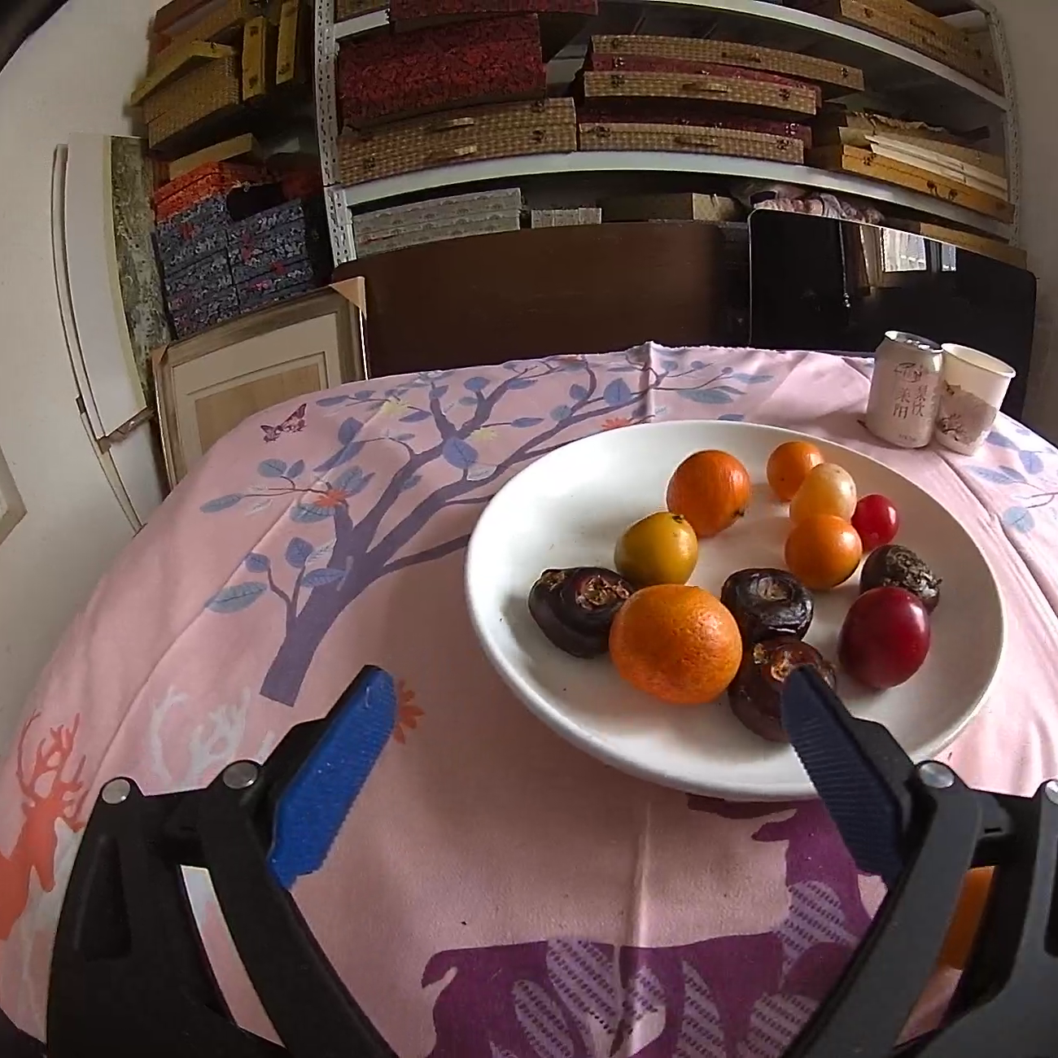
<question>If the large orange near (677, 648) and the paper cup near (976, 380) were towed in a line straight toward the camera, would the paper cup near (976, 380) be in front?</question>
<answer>no</answer>
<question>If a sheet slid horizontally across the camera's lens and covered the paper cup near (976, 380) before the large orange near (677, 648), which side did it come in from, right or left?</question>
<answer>right</answer>
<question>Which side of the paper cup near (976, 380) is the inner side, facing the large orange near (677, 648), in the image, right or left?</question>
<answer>left</answer>
